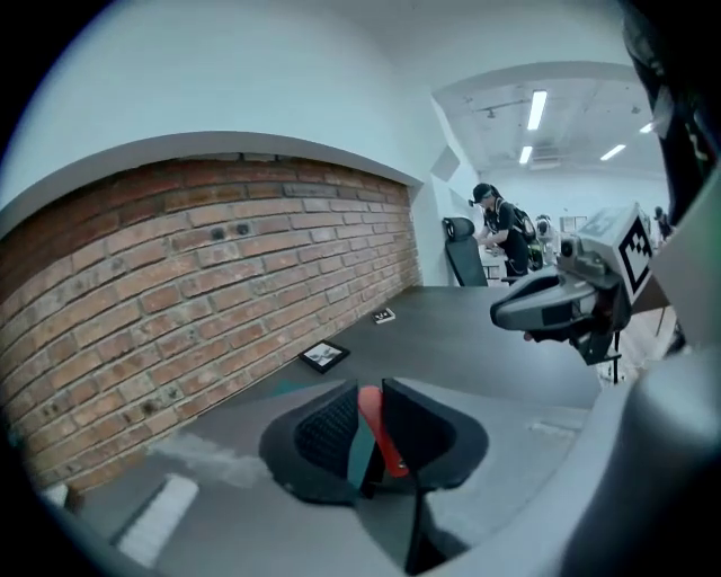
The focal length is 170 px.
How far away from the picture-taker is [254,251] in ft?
1.419

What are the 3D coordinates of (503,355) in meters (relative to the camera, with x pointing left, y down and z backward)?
(-0.346, 0.159, -0.336)

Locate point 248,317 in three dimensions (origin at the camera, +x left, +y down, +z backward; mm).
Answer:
(326, 73, -425)

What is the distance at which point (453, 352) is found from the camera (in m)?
0.407

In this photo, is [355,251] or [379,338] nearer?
[379,338]

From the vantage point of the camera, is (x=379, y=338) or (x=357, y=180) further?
(x=357, y=180)

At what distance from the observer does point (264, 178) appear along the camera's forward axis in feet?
1.404

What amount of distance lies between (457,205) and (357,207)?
5.187ft

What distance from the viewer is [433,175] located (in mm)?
929

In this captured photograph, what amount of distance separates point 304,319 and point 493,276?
9.642ft

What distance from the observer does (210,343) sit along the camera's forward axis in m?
0.345

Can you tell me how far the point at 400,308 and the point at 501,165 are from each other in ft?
15.488

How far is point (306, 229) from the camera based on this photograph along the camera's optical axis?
555mm

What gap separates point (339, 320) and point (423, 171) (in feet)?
3.364

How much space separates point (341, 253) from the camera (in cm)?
66.9

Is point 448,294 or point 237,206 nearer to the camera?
point 237,206

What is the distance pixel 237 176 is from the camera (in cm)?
36.8
